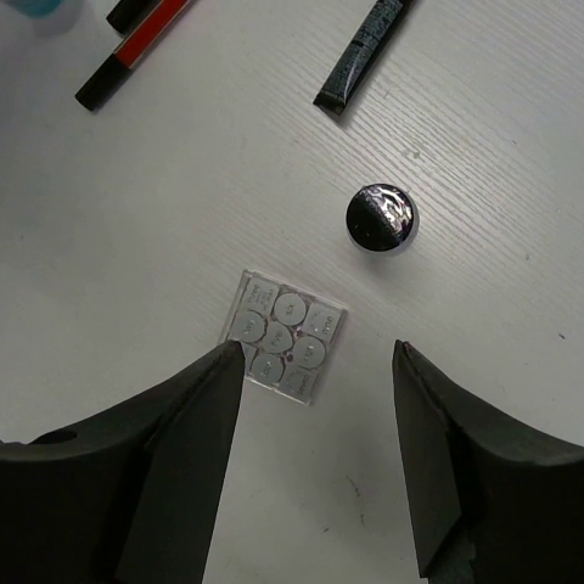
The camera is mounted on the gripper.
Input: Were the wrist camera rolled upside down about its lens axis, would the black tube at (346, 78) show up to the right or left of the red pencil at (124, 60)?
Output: left
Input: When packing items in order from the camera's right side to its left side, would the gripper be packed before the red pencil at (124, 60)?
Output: yes
